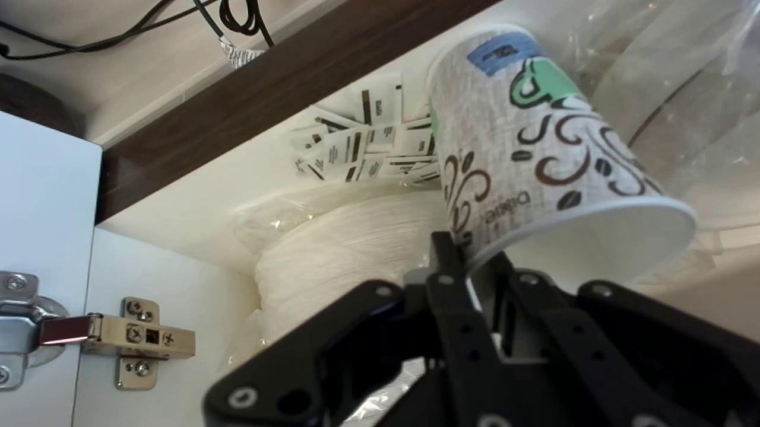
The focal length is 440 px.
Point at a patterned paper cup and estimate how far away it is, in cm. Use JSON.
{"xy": [555, 199], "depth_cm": 13.7}
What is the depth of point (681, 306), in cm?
35.1
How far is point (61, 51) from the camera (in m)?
0.84
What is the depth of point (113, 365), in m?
0.25
